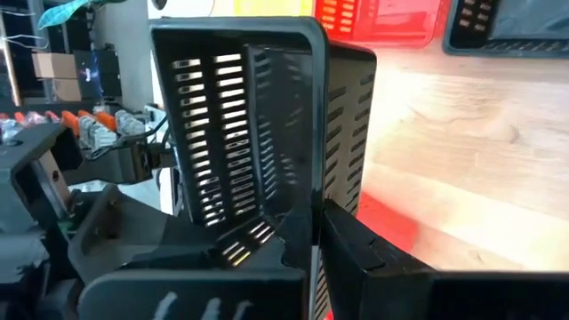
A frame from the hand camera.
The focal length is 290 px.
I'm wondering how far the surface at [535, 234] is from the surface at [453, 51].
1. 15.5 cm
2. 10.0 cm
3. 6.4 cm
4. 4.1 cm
1
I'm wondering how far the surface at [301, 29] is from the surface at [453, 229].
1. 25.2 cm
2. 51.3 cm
1
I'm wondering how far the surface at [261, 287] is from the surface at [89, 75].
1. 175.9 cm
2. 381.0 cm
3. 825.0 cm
2
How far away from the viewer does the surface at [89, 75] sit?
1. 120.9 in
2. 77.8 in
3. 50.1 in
1
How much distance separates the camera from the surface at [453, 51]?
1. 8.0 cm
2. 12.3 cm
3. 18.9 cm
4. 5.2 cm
3
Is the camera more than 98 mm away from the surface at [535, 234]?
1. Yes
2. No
1
